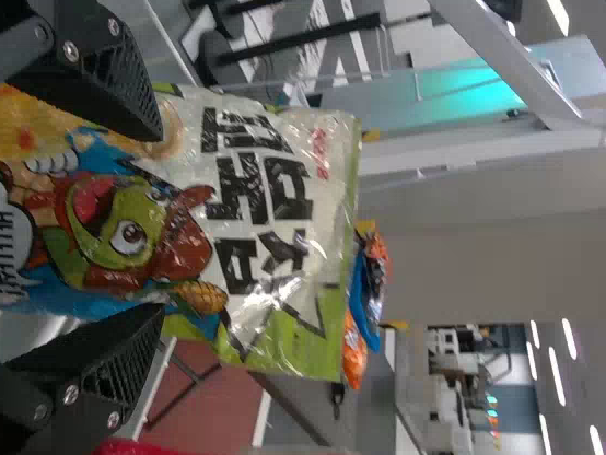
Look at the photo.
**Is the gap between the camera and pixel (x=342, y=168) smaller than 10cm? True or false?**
False

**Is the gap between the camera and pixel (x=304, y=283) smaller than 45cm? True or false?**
True

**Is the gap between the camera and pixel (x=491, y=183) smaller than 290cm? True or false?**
True

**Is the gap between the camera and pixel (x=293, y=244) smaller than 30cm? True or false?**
True

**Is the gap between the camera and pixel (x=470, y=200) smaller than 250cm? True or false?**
True

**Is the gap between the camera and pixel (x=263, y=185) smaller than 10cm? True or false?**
False

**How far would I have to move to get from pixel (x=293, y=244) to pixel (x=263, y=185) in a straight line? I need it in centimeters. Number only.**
3.2

